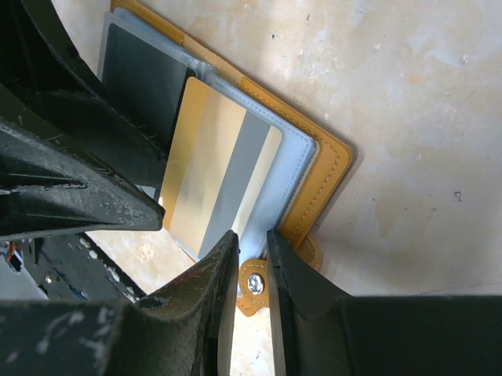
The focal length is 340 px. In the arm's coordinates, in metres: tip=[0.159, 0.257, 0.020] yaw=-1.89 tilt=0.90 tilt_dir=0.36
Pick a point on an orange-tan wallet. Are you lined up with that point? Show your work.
Orange-tan wallet: at (328, 168)
Going straight down, the gripper lands at: (259, 234)
Gap right in the picture ≈ 0.031 m
Gap up in the picture ≈ 0.032 m
Picture right, in the arm's axes = (cos(yaw), sin(yaw)) = (cos(-1.89), sin(-1.89)) = (-0.314, -0.949)
Picture up, in the arm's axes = (-sin(yaw), cos(yaw)) = (0.949, -0.314)
Move = gap right × picture right + gap up × picture up = 0.031 × (-0.314, -0.949) + 0.032 × (0.949, -0.314) = (0.021, -0.039) m
Target = tip + move = (0.159, 0.257) + (0.021, -0.039) = (0.180, 0.218) m
Length of the move = √(0.021² + (-0.039)²) = 0.044 m
Lined up (within 0.02 m)? 0.044 ≥ 0.02, so no
